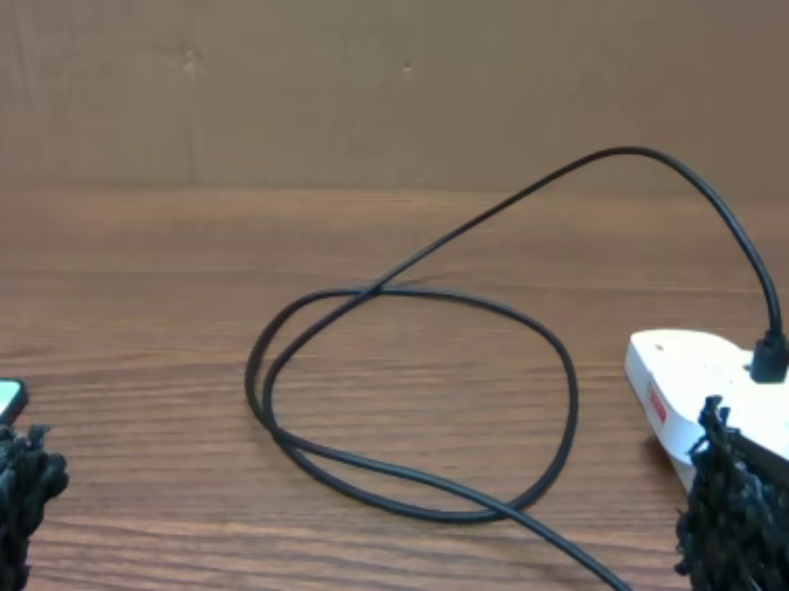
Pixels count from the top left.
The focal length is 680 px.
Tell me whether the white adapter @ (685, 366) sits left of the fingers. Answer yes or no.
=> No
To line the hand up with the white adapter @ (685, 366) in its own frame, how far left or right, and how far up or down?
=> Right 14.6 centimetres; down 12.4 centimetres
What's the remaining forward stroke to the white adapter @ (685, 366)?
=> 18.8 centimetres
